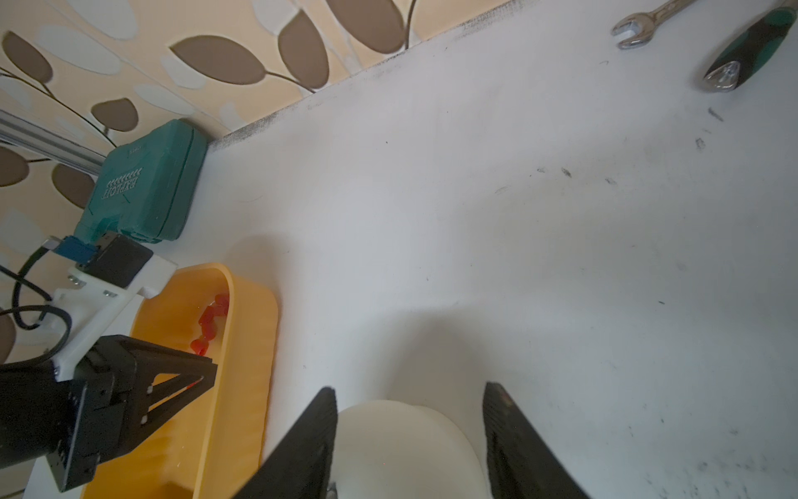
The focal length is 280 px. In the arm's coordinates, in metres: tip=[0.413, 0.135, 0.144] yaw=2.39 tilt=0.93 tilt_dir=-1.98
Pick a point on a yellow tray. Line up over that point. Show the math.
Yellow tray: pixel (206, 472)
Going straight down, the gripper lands at: (482, 385)
Offset right in the picture ≈ -0.202 m
Offset up in the picture ≈ -0.059 m
Picture right, in the arm's axes = (cos(yaw), sin(yaw)) = (cos(2.39), sin(2.39)) = (-0.731, 0.683)
Picture up, in the arm's axes = (-sin(yaw), cos(yaw)) = (-0.683, -0.731)
Move = offset right × picture right + offset up × picture up = -0.202 × (-0.731, 0.683) + (-0.059) × (-0.683, -0.731) = (0.188, -0.095) m
New position = tip + move = (0.413, 0.135) + (0.188, -0.095) = (0.601, 0.040) m
Distance to move = √(0.188² + (-0.095)²) = 0.211 m
Lined up before moving (within 0.02 m)? 0.211 ≥ 0.02, so no
